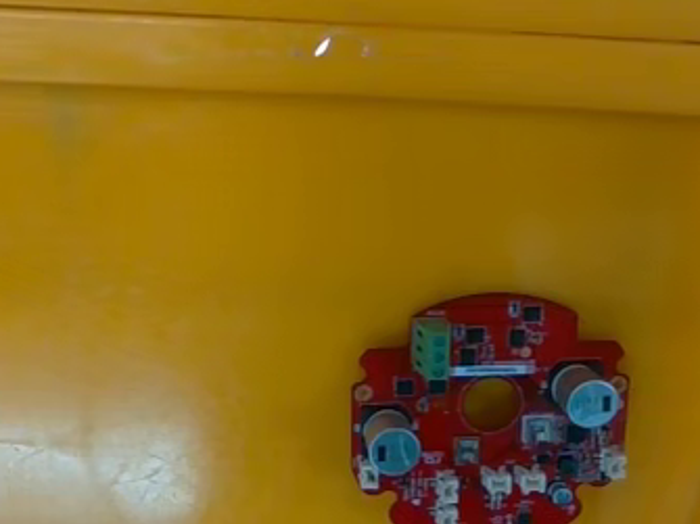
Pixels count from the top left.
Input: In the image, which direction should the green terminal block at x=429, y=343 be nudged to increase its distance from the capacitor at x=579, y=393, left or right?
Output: left
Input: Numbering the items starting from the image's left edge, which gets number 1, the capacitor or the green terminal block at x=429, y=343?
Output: the green terminal block
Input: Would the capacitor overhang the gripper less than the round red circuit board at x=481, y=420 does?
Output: yes
